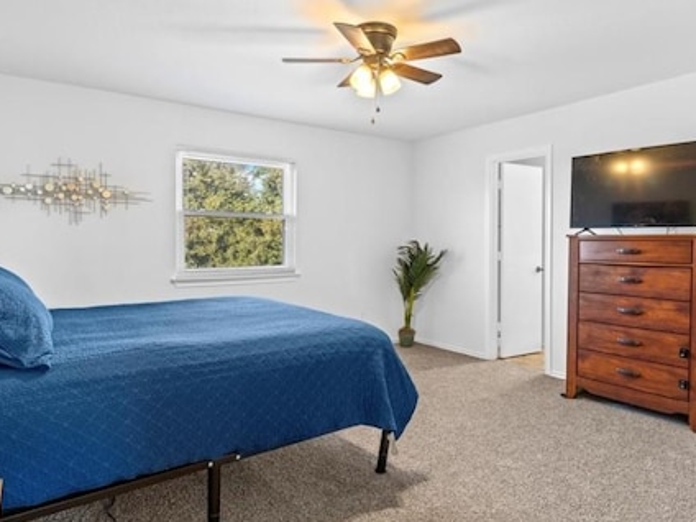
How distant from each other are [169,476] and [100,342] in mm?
637

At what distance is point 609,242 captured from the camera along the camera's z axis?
3.62m

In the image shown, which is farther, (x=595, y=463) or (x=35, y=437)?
(x=595, y=463)

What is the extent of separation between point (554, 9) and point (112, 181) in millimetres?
3392

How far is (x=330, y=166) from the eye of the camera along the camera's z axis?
17.5 ft

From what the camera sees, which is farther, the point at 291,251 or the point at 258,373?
the point at 291,251

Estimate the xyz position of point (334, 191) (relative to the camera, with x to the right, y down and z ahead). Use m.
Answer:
(-0.15, -0.75, 5.37)

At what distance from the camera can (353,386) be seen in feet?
7.79

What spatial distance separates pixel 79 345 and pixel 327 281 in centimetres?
342

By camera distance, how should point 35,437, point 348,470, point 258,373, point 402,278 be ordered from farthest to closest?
1. point 402,278
2. point 348,470
3. point 258,373
4. point 35,437

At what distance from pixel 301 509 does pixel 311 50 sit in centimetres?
257

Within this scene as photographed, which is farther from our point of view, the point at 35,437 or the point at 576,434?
the point at 576,434

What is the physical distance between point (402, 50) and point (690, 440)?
2.86 meters

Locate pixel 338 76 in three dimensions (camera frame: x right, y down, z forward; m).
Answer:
(-0.06, -1.33, 3.57)

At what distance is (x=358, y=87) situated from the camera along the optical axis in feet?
9.43

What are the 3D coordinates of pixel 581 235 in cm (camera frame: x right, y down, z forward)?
(181, -20, 388)

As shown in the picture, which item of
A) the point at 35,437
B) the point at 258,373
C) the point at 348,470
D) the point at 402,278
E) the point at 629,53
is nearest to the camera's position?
the point at 35,437

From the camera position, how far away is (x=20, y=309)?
1757 mm

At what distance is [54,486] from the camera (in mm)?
1647

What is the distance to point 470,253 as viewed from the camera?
532 centimetres

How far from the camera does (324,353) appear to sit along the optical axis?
7.54 ft

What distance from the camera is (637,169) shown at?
361 centimetres

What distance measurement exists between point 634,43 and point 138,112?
367 cm
